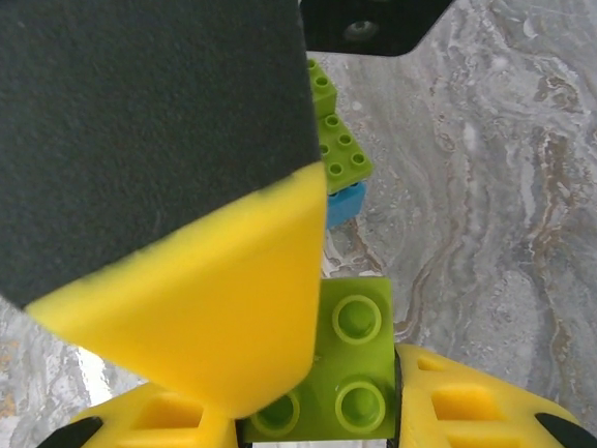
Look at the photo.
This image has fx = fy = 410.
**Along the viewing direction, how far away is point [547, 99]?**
0.406 m

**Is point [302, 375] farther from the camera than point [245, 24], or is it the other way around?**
Point [302, 375]

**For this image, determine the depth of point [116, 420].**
0.064 m

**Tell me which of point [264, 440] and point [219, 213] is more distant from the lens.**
Point [264, 440]

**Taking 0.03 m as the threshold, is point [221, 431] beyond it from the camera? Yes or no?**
Yes

